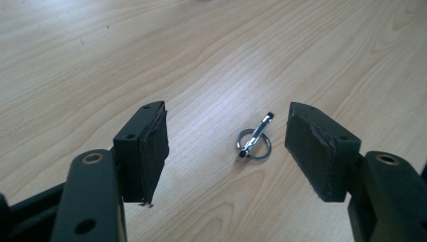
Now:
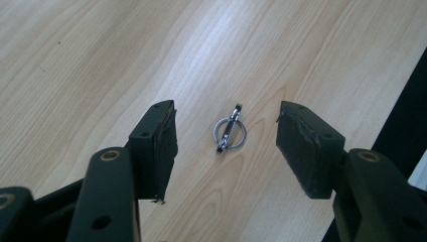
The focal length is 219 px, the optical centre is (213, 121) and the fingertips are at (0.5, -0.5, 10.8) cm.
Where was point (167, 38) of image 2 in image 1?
[208, 49]
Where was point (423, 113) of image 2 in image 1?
out of view
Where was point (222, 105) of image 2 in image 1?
[250, 116]
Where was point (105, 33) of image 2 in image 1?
[152, 31]
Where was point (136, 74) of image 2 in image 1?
[170, 68]
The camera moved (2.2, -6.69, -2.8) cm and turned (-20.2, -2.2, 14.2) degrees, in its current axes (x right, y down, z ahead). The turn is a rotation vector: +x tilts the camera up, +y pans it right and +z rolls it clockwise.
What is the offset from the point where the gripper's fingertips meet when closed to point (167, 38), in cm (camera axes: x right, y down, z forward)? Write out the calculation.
In image 1: (208, 49)
Lens distortion: small
With the camera's turn undone = (208, 49) rotated by (20.2, 2.2, -14.2) degrees = (184, -48)
Parallax in y = -48 − 38 = -86 px
Pixels from centre = -48 − 121 = -169 px
Depth = (focal length × move down − pixels from centre × move ahead) / parallax = (219 × (-6.69) − (-169) × (-2.8)) / (-86) = (-1465.11 − 473.2) / (-86) = -1938.31 / (-86) = 22.5 cm
Right of the camera = (x − centre x) × depth / focal length = (167 − 213) × 22.5 / 219 = -4.7 cm
Down from the camera = (y − centre y) × depth / focal length = (38 − 121) × 22.5 / 219 = -8.5 cm
Offset = (right, down, depth) − fingertips = (-4.7, -8.5, 22.5) − (0.5, -0.5, 10.8) = (-5.2, -8.0, 11.7) cm
Between the fingers? no
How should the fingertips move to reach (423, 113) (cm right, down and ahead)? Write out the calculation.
In image 1: out of view, so can't triangulate
Depth ≈ 21.4 cm
Right of the camera ≈ 20.7 cm
Down from the camera ≈ -0.8 cm
Offset = (right, down, depth) − fingertips = (20.7, -0.8, 21.4) − (0.5, -0.5, 10.8) = (20.2, -0.3, 10.6) cm
Between the fingers? no
